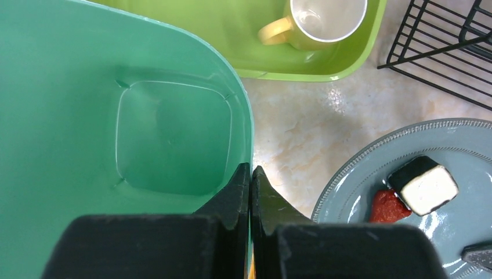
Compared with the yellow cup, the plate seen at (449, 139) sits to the right in the photo.
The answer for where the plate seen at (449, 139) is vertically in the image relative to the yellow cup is down.
